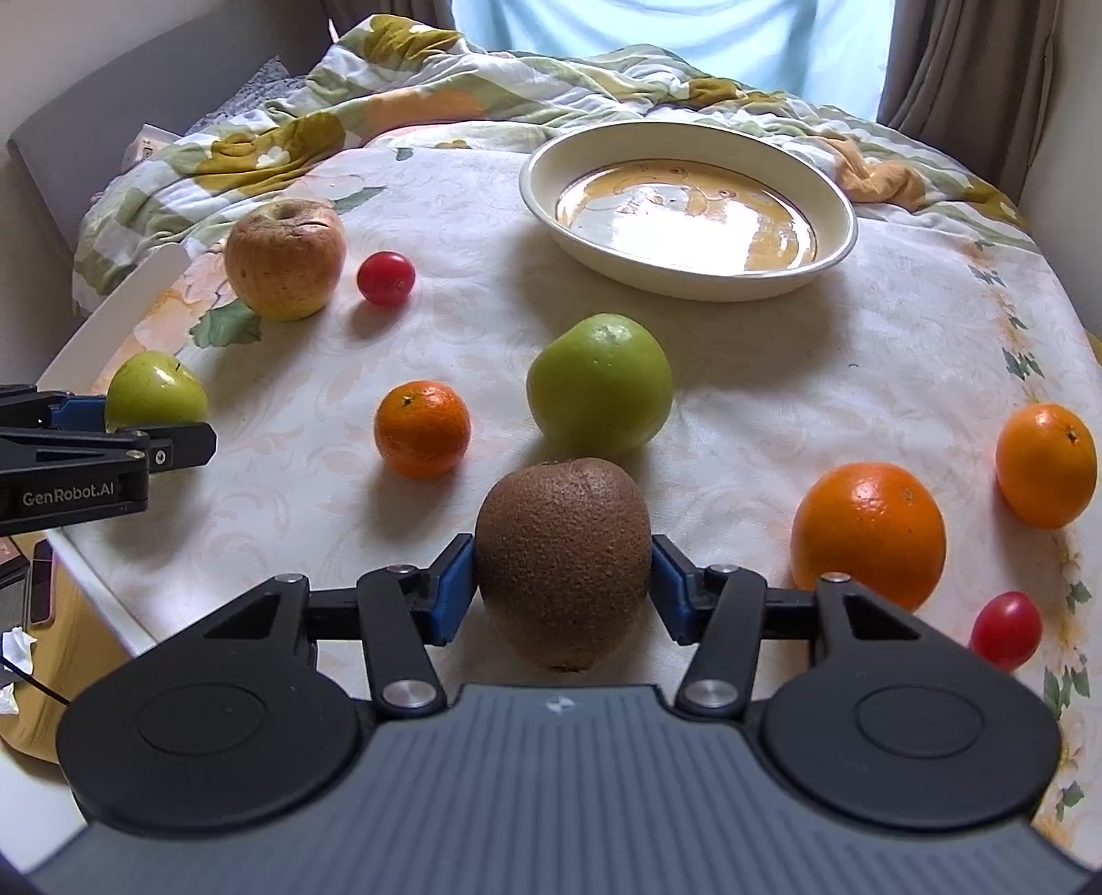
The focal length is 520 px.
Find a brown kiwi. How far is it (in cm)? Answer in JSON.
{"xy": [563, 560], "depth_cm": 11.1}
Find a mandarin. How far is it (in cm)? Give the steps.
Pixel: (421, 428)
Endpoints: (422, 380), (422, 480)
Size in the image = 480 - 380 = 100 px
True size ~ 3.6 cm
Distance from the camera = focal length * true size / size in the image = 520 * 3.6 / 100 = 18.7 cm
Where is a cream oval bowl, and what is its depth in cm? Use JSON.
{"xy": [689, 277], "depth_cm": 20.6}
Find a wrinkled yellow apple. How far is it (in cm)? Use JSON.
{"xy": [286, 258], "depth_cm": 21.2}
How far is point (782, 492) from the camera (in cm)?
17.8
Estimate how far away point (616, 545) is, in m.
0.114
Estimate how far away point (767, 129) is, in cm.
78.2
